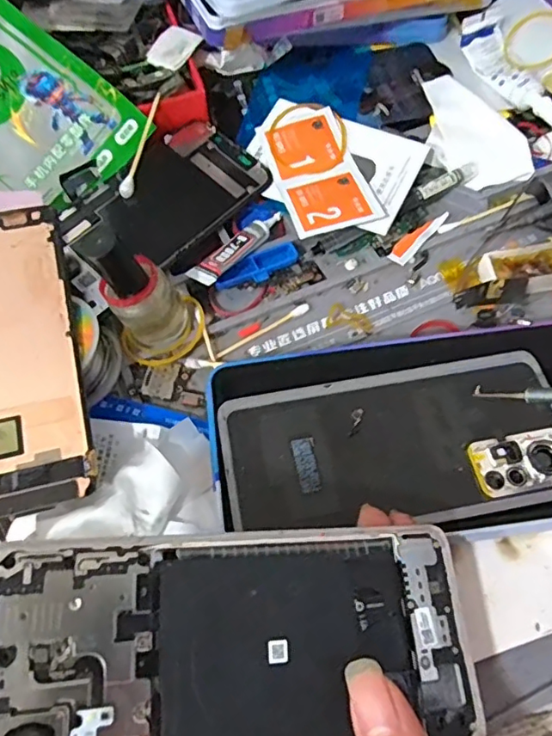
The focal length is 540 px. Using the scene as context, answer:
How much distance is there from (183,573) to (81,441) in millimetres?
95

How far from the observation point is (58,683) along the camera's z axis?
15.2 cm

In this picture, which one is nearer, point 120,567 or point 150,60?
point 120,567

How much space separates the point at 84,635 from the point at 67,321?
0.155m

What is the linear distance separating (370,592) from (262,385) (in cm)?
10.8

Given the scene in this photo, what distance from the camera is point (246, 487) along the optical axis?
24.0 cm

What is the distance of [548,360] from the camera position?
270mm

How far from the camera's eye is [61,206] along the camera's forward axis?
1.054ft

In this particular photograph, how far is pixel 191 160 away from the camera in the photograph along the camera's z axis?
335 mm

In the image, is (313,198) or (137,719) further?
(313,198)

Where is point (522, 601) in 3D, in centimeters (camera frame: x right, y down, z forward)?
(10.4, 9.9, 22.9)

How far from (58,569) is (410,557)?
0.123 m

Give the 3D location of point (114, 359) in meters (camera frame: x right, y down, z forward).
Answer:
(-0.086, -0.004, 0.290)

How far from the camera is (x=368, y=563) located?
0.196 m

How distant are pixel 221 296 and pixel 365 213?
0.309 ft

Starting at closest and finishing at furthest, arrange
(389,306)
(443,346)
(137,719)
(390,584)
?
(137,719), (390,584), (443,346), (389,306)

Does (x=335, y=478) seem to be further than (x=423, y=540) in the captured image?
Yes

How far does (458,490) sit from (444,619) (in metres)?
0.059

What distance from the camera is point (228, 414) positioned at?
0.257 meters

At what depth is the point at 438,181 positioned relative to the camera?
324 mm

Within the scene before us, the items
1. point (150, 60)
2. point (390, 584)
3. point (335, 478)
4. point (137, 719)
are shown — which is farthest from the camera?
point (150, 60)

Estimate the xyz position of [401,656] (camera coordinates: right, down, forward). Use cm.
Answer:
(4.3, 9.9, 18.6)

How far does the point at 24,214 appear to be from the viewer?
28.8 cm
